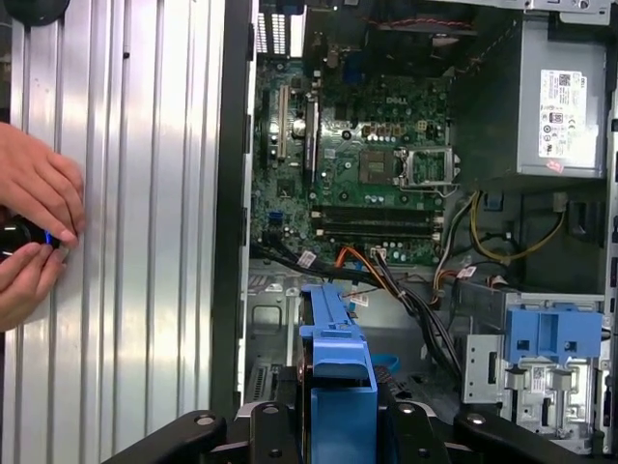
1. Is the point at (484, 111) nearer than 70 cm to the camera or not? (Y/N)
Y
2. Camera-to-point at (74, 295) range in cm? Roughly is fine.
Its depth is about 48 cm.
3. Tell me the distance from the camera to the point at (344, 322). (in cm) Roughly is fine.
It's about 16 cm away.
